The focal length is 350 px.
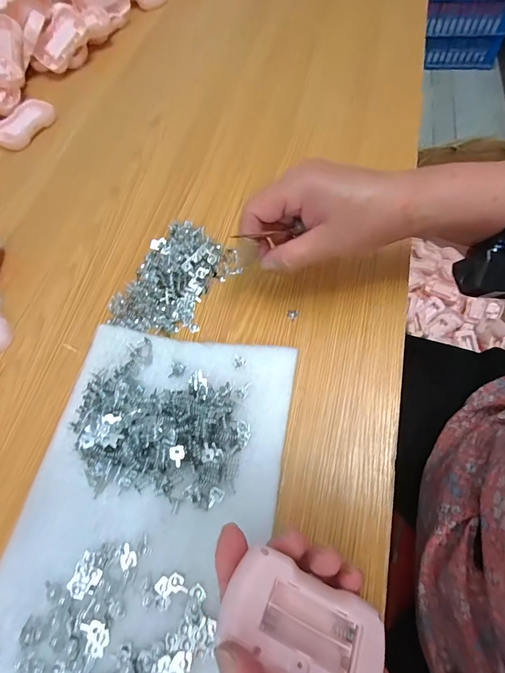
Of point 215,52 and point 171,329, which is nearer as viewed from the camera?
point 171,329

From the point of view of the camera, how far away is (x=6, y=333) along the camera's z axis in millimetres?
344

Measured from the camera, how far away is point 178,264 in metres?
0.348

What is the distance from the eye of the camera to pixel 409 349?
1.592 ft

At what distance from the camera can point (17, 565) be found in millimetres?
253

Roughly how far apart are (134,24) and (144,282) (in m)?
0.612

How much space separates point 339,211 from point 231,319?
0.135 m

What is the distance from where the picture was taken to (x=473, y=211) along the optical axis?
0.254m

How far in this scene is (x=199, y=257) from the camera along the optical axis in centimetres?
34.7

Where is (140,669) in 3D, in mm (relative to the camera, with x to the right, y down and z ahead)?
(-70, 207, 213)

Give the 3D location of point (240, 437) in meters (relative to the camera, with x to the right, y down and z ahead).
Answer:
(-0.009, 0.077, 0.268)

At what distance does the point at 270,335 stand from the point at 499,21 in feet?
6.708

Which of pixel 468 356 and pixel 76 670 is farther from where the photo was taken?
pixel 468 356

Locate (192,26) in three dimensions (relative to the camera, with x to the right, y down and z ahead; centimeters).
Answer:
(-12.8, -66.2, 77.9)

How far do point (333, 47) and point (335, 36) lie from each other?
19mm

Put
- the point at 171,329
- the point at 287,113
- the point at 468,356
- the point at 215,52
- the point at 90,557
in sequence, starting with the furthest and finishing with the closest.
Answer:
1. the point at 287,113
2. the point at 215,52
3. the point at 468,356
4. the point at 171,329
5. the point at 90,557

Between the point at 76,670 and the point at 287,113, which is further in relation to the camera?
the point at 287,113

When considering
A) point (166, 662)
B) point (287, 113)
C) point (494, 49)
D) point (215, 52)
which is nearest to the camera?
point (166, 662)

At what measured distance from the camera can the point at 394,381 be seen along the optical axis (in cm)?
29.0

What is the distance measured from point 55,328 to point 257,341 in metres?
0.200

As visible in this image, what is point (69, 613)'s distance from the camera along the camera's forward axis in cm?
22.9

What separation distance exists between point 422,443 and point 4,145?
0.708 metres

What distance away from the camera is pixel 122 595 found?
0.759 ft
